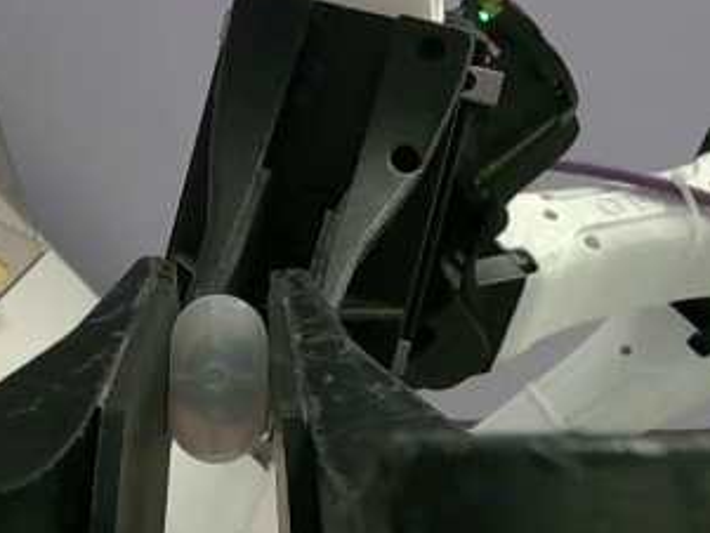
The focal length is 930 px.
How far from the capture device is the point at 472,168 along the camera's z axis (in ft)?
1.09

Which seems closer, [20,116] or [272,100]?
[272,100]

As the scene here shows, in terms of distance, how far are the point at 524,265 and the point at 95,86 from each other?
1.816 ft

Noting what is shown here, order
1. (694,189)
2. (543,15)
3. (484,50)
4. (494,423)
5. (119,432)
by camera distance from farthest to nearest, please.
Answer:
(543,15) > (494,423) > (694,189) > (484,50) > (119,432)

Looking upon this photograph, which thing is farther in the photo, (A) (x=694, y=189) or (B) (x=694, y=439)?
(A) (x=694, y=189)

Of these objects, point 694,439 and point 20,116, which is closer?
point 694,439

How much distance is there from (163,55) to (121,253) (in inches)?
7.47

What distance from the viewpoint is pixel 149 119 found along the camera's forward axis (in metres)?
0.83

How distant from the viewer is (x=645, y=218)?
441 millimetres

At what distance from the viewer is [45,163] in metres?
0.84

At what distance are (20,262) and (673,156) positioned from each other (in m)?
0.54

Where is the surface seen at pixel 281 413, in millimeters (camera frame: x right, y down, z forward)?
(-7, 13, 86)

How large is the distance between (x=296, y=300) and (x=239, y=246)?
86mm

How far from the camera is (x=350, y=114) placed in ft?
0.81

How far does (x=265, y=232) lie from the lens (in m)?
0.24

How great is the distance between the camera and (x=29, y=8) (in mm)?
811

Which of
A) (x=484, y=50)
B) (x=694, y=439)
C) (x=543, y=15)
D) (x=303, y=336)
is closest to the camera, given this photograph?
(x=694, y=439)

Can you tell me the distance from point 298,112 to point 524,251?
0.580 feet

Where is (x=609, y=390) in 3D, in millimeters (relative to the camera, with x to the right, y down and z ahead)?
(140, 67, 539)

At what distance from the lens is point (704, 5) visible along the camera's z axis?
2.543ft

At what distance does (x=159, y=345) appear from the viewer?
104 millimetres

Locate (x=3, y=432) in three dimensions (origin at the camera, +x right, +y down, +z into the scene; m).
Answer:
(-0.031, 0.014, 0.079)

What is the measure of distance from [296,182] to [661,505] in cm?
21.4
